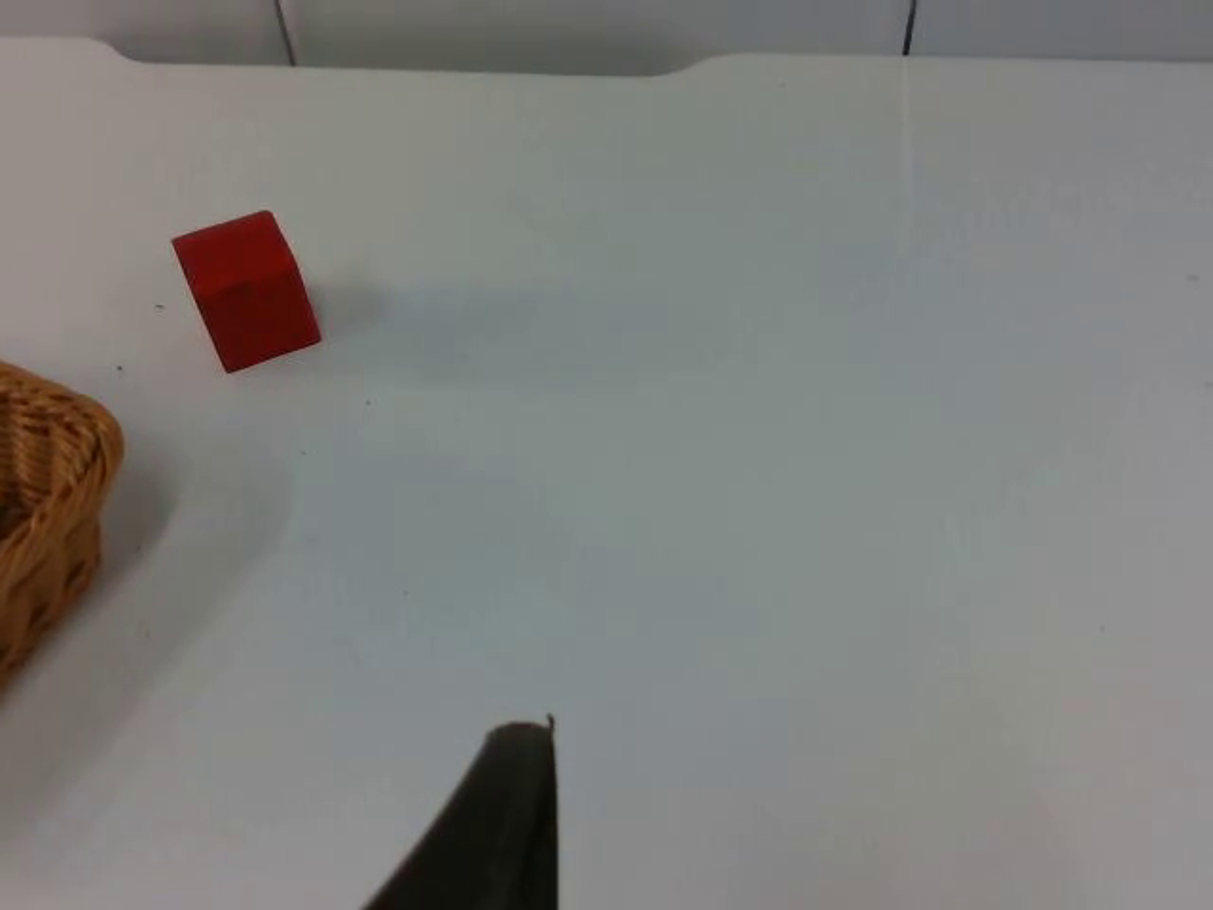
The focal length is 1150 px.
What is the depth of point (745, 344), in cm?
55.9
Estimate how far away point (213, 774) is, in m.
0.425
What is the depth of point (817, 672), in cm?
44.0
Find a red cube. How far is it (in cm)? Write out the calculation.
Pixel: (243, 291)
Opposite edges: (223, 222), (271, 357)
Apparent span = sqrt((271 - 223)^2 + (357 - 222)^2) = 143 px
Real span ≈ 6.7 cm
Distance = focal length * real span / apparent span = 1150 * 6.7 / 143 = 53.9 cm
